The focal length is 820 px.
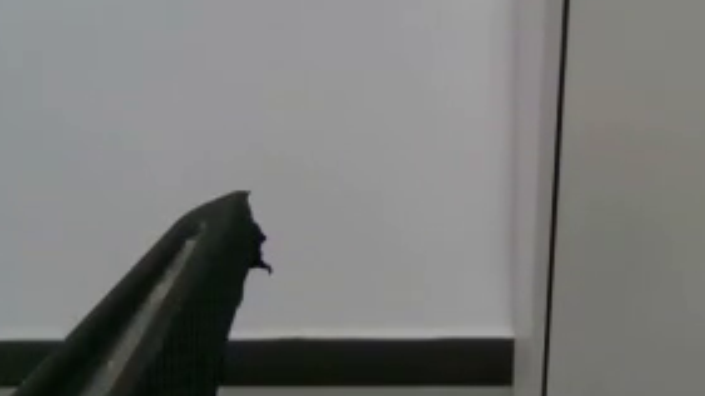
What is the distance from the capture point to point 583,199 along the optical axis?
37.0cm

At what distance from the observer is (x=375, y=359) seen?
2.379ft

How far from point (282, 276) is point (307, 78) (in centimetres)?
18.0

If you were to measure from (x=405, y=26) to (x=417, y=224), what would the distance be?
0.162m

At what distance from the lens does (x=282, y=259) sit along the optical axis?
68.7 centimetres

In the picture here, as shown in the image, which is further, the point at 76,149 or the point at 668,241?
the point at 76,149

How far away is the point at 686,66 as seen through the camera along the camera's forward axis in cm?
32.9

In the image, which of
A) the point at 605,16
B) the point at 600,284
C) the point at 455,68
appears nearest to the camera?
the point at 605,16

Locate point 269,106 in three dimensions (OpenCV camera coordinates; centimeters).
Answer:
(-5.8, -6.5, 61.6)

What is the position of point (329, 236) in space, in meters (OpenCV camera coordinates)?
(-0.017, 0.032, 0.670)

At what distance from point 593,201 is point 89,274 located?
18.85 inches

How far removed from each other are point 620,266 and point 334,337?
0.373 m

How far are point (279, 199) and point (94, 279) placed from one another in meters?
0.179

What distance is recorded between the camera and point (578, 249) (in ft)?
1.267

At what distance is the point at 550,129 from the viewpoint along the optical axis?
0.353m

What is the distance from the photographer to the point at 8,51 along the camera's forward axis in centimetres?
62.0

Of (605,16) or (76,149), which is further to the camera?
(76,149)

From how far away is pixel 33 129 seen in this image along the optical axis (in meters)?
0.649

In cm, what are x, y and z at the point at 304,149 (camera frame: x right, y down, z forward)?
(-3.4, -3.6, 63.1)

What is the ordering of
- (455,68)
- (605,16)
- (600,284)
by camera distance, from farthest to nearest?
(455,68)
(600,284)
(605,16)

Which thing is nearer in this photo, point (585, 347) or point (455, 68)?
point (585, 347)

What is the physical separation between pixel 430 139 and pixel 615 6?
299 mm

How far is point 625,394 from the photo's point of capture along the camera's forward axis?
17.44 inches
